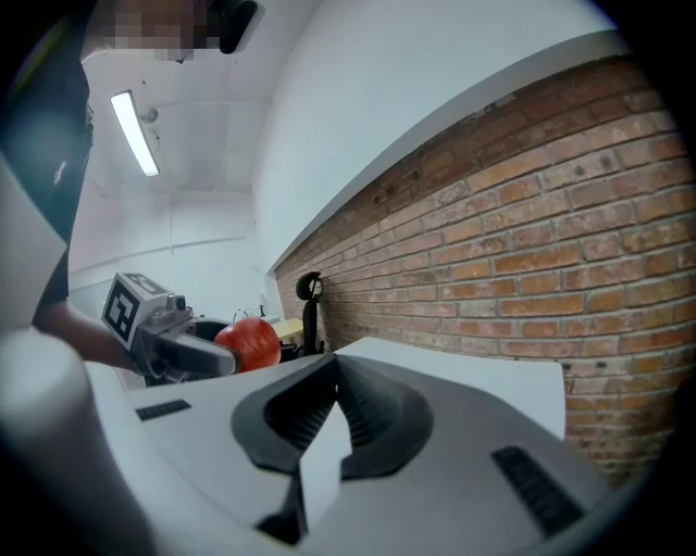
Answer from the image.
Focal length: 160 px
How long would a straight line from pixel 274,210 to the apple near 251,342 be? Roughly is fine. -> about 1490 mm
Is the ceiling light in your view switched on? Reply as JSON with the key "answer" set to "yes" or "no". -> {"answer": "yes"}
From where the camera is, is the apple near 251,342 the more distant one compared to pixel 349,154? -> no
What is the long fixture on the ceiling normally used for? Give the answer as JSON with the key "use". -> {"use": "lighting the room"}
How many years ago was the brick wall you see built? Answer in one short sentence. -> I can't tell the wall's age from this photo.
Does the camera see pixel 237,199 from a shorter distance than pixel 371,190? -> no
